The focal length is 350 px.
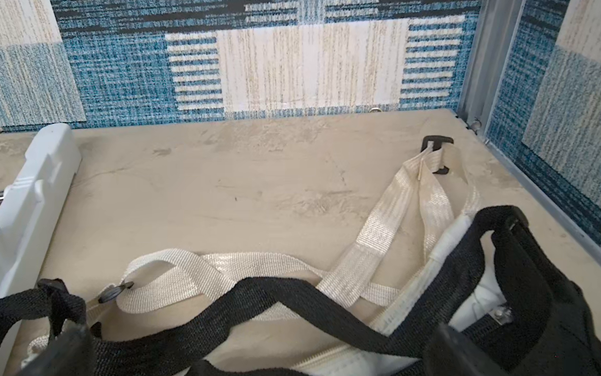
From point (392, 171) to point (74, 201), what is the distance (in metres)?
0.330

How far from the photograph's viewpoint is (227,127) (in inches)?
17.75

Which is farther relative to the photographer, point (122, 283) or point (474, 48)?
point (474, 48)

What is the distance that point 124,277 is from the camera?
0.252 m

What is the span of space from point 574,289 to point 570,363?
46mm

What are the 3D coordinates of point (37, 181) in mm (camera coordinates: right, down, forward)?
(-244, -5, 296)

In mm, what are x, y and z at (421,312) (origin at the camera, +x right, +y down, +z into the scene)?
(67, 65, 214)

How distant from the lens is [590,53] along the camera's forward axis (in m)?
0.350

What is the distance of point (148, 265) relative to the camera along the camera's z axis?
263 mm

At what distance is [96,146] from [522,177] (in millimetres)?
526

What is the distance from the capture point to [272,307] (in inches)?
9.71

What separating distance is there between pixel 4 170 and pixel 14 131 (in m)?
0.163

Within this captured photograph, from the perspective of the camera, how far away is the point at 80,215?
31.8cm

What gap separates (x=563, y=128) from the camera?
0.393 m

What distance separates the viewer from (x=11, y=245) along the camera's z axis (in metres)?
0.241

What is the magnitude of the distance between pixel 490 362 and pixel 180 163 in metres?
0.354

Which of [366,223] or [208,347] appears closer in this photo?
[208,347]

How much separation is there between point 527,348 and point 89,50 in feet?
1.742

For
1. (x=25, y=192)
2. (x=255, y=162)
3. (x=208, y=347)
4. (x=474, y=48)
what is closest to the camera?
(x=208, y=347)

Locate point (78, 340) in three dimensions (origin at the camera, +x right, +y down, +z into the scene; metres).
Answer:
(-0.058, 0.037, 0.088)

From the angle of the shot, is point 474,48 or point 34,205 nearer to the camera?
point 34,205

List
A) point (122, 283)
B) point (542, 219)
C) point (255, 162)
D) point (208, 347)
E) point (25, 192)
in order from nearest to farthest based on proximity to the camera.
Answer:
point (208, 347)
point (122, 283)
point (25, 192)
point (542, 219)
point (255, 162)

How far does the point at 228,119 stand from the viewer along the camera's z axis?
51.2 cm
